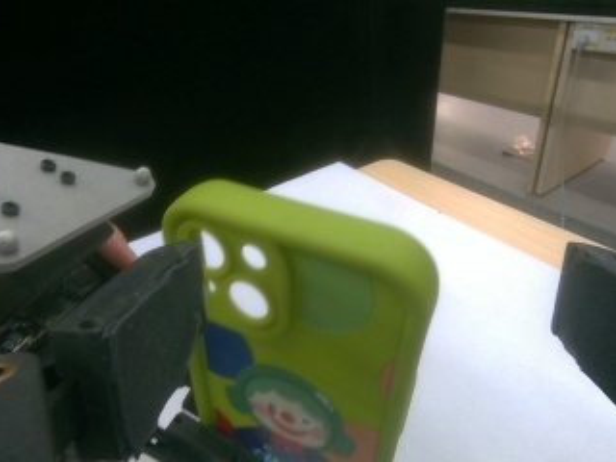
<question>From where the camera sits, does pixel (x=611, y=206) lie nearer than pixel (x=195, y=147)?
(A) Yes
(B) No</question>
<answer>(B) No</answer>
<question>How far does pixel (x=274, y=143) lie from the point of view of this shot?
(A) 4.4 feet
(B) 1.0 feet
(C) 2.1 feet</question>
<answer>(A) 4.4 feet</answer>
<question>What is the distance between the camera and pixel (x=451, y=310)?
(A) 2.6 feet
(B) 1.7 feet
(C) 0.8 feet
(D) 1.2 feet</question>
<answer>(D) 1.2 feet</answer>
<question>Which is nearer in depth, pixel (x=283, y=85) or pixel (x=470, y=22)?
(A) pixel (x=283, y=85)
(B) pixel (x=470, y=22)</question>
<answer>(A) pixel (x=283, y=85)</answer>
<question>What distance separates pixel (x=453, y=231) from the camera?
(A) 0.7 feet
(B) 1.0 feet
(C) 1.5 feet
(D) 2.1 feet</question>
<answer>(C) 1.5 feet</answer>
